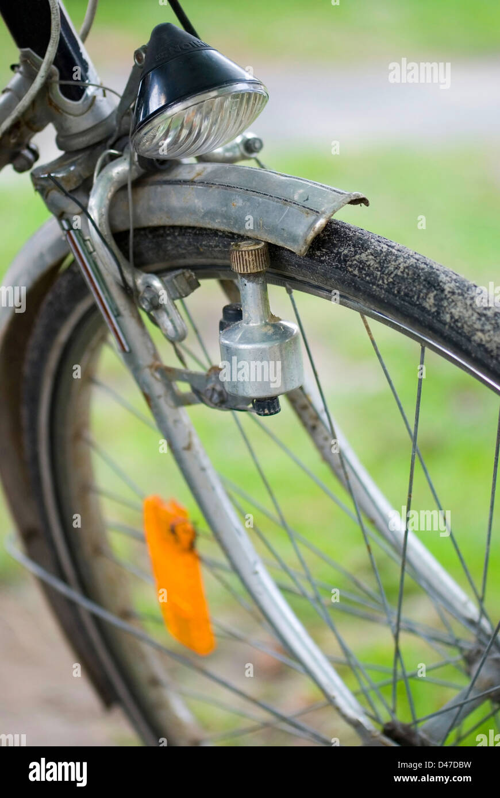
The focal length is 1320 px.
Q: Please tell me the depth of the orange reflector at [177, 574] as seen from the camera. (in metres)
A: 0.884 m.
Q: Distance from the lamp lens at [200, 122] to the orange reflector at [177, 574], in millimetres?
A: 336 mm.
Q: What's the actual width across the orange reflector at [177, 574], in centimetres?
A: 3.1 cm.
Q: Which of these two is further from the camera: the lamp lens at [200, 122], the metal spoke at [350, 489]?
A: The metal spoke.
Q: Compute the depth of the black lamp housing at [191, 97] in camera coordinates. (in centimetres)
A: 65.7 cm.
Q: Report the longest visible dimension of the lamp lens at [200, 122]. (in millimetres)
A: 73 mm.
